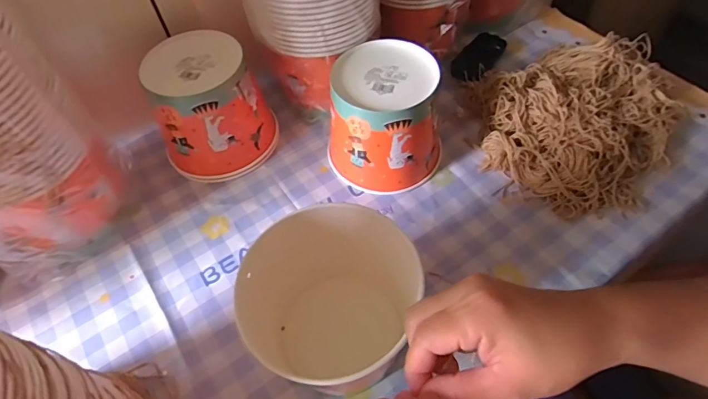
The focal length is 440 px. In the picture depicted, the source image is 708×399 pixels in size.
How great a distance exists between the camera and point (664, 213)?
0.570 meters

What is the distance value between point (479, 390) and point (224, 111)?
0.443 metres

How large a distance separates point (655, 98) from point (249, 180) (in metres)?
0.572

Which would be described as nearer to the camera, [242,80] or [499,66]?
[242,80]

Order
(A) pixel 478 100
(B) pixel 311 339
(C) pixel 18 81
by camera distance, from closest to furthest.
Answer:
(C) pixel 18 81
(B) pixel 311 339
(A) pixel 478 100

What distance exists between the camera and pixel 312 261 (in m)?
0.511

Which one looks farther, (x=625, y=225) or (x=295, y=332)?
(x=625, y=225)

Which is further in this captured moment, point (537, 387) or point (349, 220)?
point (349, 220)

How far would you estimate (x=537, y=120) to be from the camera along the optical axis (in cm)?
59.0

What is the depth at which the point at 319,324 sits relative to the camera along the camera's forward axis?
49.9 cm

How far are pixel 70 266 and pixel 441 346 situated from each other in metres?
0.510

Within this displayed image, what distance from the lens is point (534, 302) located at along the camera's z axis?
0.817 feet

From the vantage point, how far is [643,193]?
0.576 metres

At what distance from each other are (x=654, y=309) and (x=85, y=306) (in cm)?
57.0

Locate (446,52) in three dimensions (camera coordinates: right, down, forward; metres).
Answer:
(0.141, -0.224, 0.672)

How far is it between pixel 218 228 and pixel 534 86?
0.476 m

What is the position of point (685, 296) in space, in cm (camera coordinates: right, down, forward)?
(21.1, 6.2, 28.1)

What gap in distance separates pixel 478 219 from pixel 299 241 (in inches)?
9.07

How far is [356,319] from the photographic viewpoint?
50.0 cm

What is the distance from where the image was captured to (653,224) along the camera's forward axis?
0.558m

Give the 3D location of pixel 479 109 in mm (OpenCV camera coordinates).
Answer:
(188, -134, 659)

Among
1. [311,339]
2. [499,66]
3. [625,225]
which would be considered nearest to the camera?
[311,339]

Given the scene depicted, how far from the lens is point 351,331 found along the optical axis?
0.497 meters
